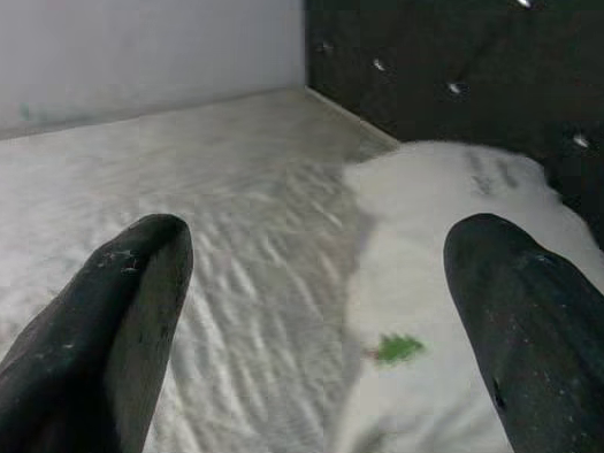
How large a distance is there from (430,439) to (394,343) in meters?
0.09

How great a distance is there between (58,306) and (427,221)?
54.2cm

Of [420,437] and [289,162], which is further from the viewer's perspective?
[289,162]

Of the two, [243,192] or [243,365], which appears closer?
[243,365]

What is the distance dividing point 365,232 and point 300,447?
274 millimetres

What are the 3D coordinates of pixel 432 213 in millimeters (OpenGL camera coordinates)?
(161, 16, -584)

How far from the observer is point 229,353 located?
0.60 meters

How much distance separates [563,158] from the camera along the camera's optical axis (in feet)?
2.44

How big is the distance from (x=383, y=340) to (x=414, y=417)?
7.8 cm

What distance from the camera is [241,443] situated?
0.50 metres

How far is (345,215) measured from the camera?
87.0 centimetres

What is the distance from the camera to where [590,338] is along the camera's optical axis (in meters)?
0.06

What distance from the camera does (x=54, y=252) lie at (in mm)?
791

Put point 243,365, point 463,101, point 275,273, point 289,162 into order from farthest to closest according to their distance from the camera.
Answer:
point 289,162 > point 463,101 > point 275,273 > point 243,365

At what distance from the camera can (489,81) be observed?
0.83m

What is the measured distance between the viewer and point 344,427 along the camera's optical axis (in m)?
0.43

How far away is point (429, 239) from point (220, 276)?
0.34 meters

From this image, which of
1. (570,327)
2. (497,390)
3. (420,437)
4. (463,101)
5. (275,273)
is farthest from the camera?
(463,101)

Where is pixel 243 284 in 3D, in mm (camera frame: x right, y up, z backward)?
(-90, -89, -716)

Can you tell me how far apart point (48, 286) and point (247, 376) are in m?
0.37

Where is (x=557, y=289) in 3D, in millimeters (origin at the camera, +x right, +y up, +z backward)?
(38, -9, -71)

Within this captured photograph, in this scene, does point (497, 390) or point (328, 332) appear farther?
point (328, 332)

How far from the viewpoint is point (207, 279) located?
2.387ft
